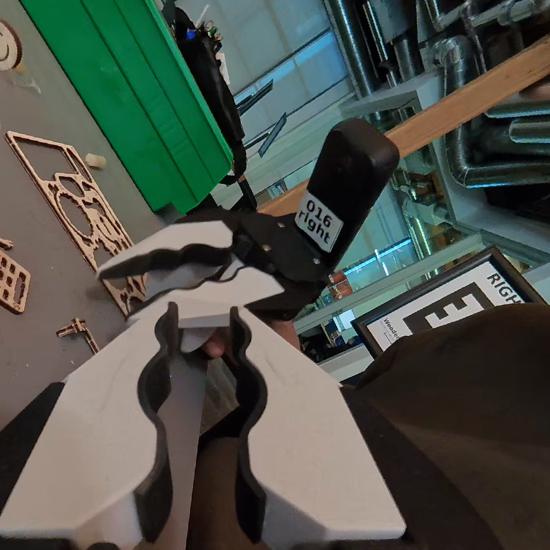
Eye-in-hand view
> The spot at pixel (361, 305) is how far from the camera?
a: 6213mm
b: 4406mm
b: 4406mm
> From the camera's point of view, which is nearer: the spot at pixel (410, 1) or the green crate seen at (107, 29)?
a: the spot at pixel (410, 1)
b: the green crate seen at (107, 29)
b: the green crate seen at (107, 29)
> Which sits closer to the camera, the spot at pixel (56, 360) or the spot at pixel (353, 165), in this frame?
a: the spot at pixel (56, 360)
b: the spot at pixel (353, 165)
a: the spot at pixel (56, 360)
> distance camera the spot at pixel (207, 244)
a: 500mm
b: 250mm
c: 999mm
b: 250mm
